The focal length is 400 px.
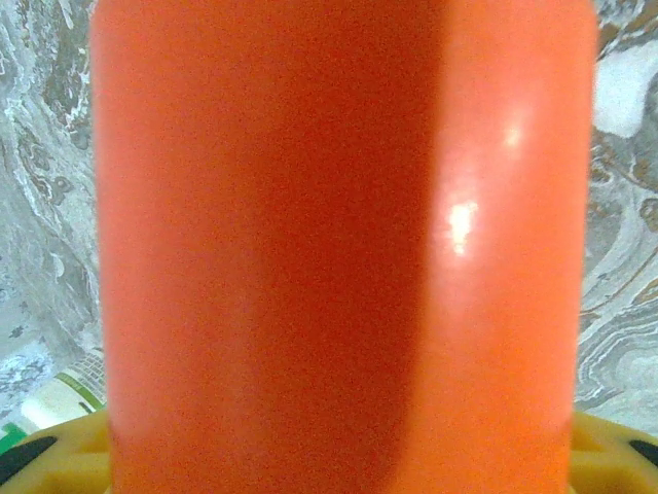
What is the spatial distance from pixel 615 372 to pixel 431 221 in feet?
0.405

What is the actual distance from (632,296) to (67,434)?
13.9cm

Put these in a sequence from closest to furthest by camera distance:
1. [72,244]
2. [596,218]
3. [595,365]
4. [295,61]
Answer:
[295,61] → [596,218] → [595,365] → [72,244]

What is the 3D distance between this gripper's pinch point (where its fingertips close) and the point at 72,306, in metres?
0.335

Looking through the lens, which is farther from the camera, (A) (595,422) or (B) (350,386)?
(A) (595,422)

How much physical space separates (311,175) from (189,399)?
3.0cm

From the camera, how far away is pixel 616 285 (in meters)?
0.115

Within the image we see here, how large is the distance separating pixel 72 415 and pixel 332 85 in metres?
0.224

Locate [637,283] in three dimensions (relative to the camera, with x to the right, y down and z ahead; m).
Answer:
(0.086, 0.010, 0.112)

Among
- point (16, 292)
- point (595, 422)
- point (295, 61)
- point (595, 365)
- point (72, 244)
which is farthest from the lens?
point (16, 292)

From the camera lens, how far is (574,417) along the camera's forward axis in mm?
67

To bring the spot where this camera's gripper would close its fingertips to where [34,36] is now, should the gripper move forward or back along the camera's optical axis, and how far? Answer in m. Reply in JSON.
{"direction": "forward", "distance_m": 0.094}

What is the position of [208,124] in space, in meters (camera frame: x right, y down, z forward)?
(-0.014, -0.014, 0.046)

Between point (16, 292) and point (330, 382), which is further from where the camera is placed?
point (16, 292)

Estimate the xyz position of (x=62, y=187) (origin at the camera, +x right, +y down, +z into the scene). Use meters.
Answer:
(-0.167, -0.037, 0.246)

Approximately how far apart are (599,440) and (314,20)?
0.070 metres

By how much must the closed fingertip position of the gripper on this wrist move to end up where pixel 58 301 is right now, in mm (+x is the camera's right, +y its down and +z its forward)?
(-245, 12, 260)

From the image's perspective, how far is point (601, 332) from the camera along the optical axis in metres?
0.124

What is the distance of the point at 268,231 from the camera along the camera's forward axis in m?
0.045

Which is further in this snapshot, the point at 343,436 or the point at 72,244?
the point at 72,244

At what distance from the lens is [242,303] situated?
45mm

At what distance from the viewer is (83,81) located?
0.186m

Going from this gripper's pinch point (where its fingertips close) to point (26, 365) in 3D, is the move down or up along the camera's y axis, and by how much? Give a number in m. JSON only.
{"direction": "down", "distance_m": 0.096}

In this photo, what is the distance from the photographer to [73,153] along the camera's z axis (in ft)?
0.725

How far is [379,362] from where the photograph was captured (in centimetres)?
4.5

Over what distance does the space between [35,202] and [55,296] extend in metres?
0.114

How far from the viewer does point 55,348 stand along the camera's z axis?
43.6 centimetres
